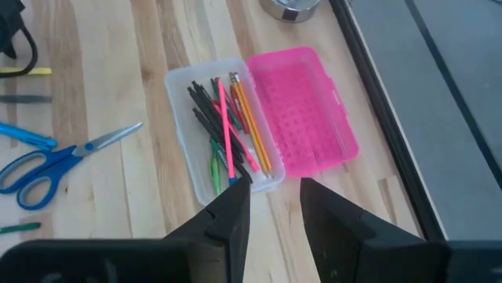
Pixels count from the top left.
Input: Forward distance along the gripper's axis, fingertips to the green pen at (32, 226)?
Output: Around 17.2 cm
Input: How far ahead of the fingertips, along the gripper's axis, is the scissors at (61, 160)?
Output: Around 22.6 cm
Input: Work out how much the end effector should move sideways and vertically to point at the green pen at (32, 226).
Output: 29.5 cm left and 15.9 cm down
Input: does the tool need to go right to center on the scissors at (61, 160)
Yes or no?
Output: No
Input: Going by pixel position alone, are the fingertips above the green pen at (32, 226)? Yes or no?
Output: Yes
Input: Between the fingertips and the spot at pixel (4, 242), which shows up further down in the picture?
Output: The spot at pixel (4, 242)
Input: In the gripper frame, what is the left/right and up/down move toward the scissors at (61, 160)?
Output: 27.7 cm left and 9.0 cm down
